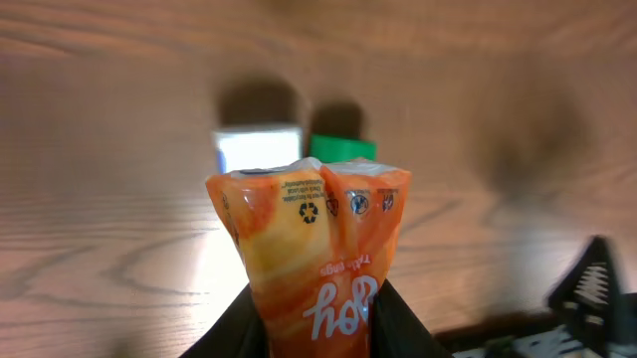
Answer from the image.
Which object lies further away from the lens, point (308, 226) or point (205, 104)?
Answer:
point (205, 104)
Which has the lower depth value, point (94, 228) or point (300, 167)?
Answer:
point (300, 167)
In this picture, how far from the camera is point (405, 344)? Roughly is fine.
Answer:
6 cm
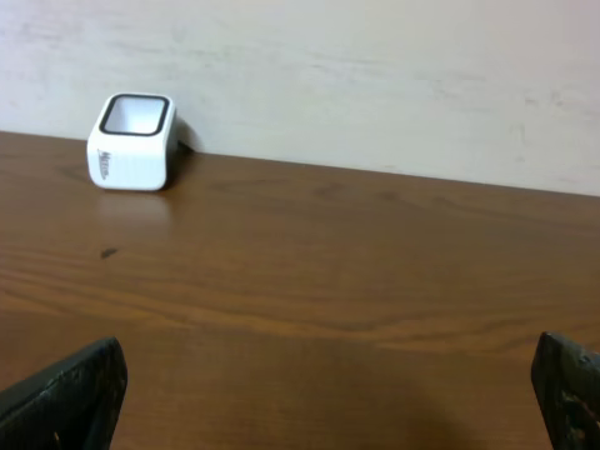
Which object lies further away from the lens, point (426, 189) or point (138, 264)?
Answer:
point (426, 189)
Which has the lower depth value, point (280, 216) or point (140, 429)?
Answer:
point (140, 429)
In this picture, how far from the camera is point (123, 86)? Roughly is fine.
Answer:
58 cm
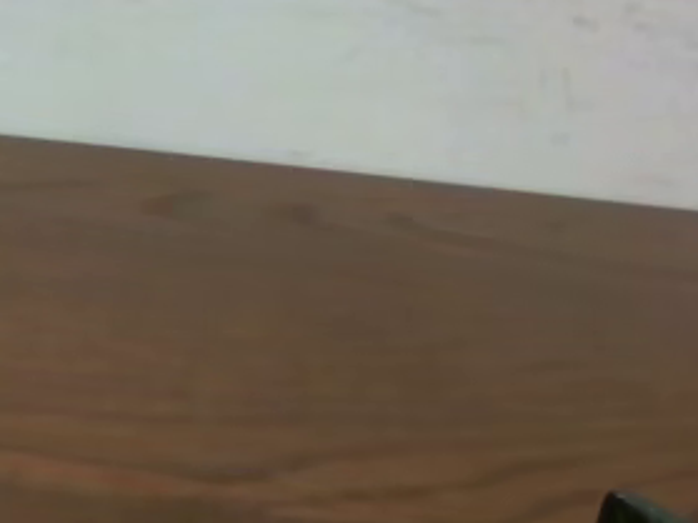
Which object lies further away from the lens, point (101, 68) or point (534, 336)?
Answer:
point (101, 68)
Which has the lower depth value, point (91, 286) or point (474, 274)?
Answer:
point (91, 286)
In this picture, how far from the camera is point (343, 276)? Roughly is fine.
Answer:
49 cm
